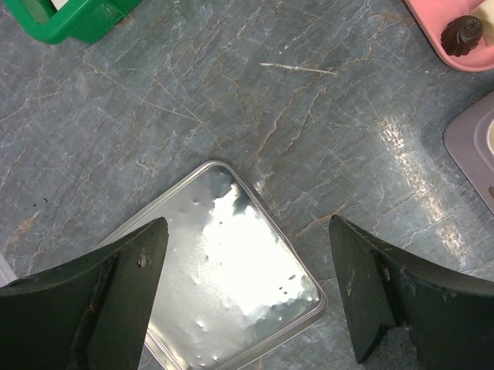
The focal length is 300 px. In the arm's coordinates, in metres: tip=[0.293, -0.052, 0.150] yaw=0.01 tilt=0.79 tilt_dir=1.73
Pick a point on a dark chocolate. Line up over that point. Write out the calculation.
Dark chocolate: at (461, 35)
Going straight down, the gripper lands at: (271, 191)
Gap right in the picture ≈ 0.149 m
Gap up in the picture ≈ 0.127 m
Picture right, in the arm's axes = (cos(yaw), sin(yaw)) = (cos(0.01), sin(0.01)) = (1.000, 0.010)
Picture up, in the arm's axes = (-sin(yaw), cos(yaw)) = (-0.010, 1.000)
Move = gap right · picture right + gap up · picture up = 0.149 · (1.000, 0.010) + 0.127 · (-0.010, 1.000) = (0.148, 0.128) m
Goal = tip + move = (0.293, -0.052) + (0.148, 0.128) = (0.441, 0.076) m
Distance to move = √(0.148² + 0.128²) = 0.196 m
Lined up to begin with (within 0.02 m)? 0.196 ≥ 0.02, so no
